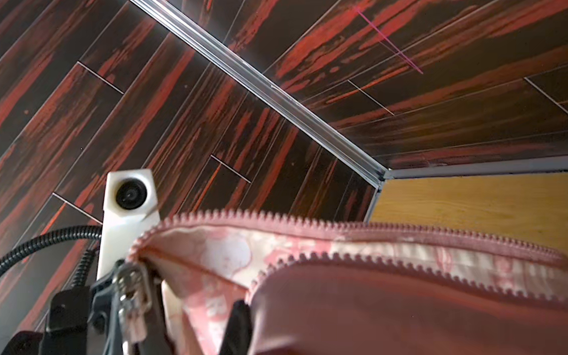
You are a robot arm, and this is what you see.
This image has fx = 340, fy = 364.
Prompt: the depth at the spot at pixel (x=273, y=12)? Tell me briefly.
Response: It's about 53.0 centimeters away.

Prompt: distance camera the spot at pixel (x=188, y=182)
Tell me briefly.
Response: Somewhere near 73.0 centimeters.

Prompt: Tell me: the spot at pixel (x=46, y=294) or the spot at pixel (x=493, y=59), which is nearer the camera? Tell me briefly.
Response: The spot at pixel (x=493, y=59), by the look of it.

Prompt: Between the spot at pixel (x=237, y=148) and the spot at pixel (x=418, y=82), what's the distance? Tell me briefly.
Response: Roughly 41.2 centimeters.

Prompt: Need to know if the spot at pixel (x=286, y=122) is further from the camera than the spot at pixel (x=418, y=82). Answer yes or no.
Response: Yes.

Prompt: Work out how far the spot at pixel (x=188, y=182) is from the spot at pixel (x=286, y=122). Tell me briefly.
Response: approx 27.5 centimeters

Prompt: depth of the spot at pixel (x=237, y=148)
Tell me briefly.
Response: Close to 77.8 centimeters.

